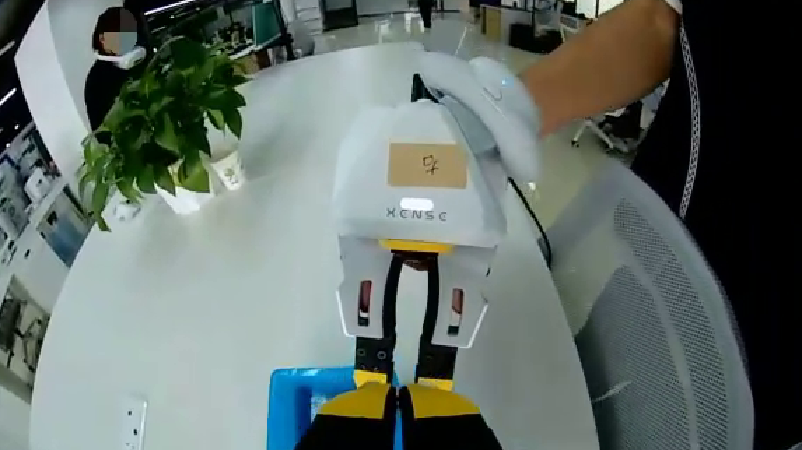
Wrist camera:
**If the potted plant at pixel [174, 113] gets towed away from the middle of the image, which side goes first, left or right?**
left

**Should the camera swing left or right to bring the potted plant toward the centre of the view?**
left

